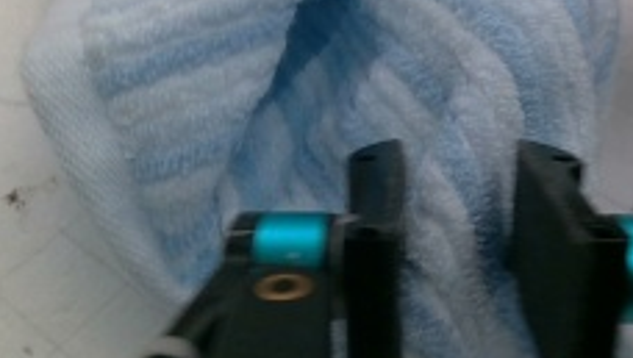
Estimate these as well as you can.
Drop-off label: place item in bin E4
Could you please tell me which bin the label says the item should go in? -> Bin E4
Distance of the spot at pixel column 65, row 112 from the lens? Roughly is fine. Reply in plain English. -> The camera is separated from the spot at pixel column 65, row 112 by 10 centimeters.
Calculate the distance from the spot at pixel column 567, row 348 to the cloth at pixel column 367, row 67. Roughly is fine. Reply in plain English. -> The vector from the spot at pixel column 567, row 348 to the cloth at pixel column 367, row 67 has a length of 8 centimeters.
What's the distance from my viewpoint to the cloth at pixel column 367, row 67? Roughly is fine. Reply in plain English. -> Looking through the camera, the cloth at pixel column 367, row 67 is about 13 centimeters away.
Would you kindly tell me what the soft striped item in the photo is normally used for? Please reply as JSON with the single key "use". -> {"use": "drying or wiping things"}
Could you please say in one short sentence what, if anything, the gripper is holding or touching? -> The gripper's open fingers are at the blue and white striped towel, but it isn't clear whether they are touching it.
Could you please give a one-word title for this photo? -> Laundry
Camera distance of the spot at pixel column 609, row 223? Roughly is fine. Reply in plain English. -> From the lens, the spot at pixel column 609, row 223 is about 7 centimeters away.
